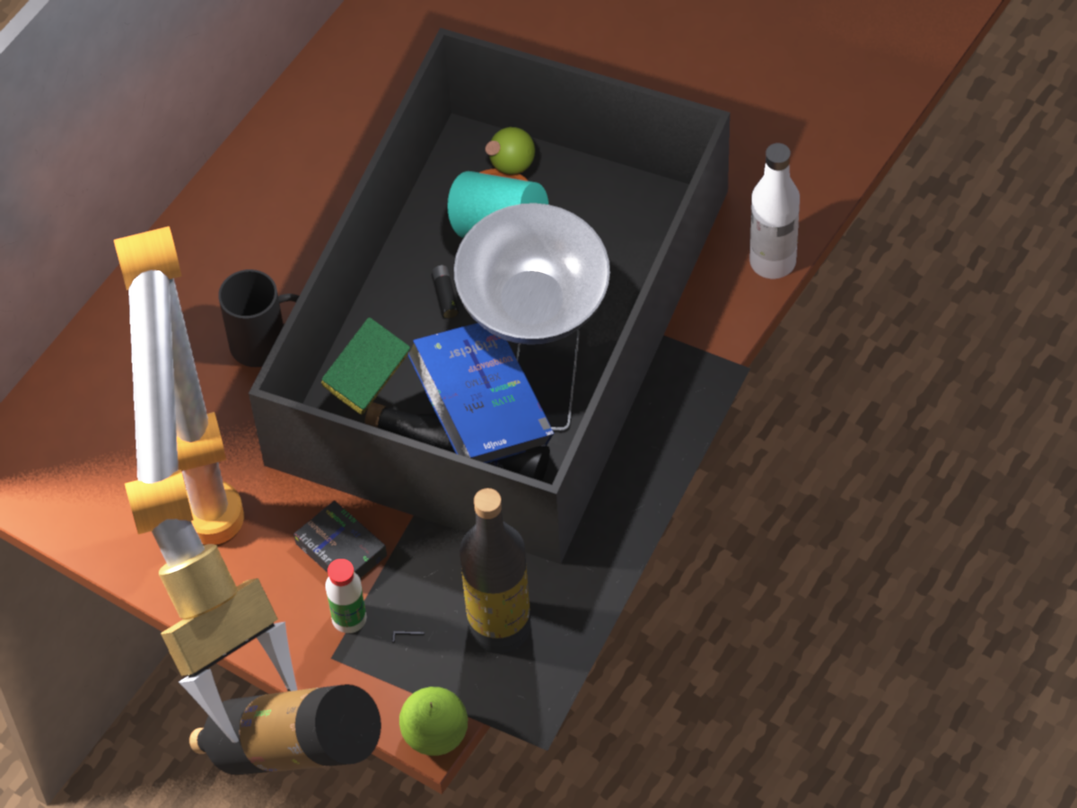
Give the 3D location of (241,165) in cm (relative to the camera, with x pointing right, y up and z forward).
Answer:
(-39.5, 31.8, 419.3)

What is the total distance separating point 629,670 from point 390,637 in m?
1.059

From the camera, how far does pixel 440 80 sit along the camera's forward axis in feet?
13.543

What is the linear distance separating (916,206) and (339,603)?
1824 millimetres

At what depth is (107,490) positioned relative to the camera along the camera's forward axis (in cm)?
393.2

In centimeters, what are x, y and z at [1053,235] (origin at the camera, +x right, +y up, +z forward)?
(85.2, 27.9, 521.0)

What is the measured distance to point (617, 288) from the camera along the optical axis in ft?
13.329

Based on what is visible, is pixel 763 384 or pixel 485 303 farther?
pixel 763 384

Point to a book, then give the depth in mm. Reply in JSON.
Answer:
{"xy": [479, 393], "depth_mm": 3853}

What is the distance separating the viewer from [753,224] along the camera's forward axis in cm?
399.7

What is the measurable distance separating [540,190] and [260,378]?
44.3 centimetres

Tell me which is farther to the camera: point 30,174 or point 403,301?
point 403,301

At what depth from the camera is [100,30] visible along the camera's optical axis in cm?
379.2

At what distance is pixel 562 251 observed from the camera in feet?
12.945

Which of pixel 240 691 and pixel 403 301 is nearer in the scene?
pixel 403 301

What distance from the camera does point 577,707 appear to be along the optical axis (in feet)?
15.678

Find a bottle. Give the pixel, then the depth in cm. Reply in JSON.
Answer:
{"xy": [293, 731], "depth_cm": 346.6}

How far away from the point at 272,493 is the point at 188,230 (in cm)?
42.4

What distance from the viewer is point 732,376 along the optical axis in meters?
3.989
